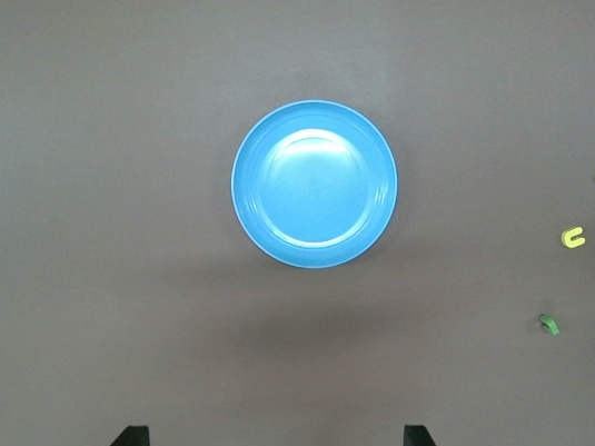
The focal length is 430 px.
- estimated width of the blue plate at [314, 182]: 19.7 cm
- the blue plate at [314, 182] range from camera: 53.0 cm
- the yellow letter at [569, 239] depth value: 54.7 cm
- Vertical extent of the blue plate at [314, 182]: 1.9 cm
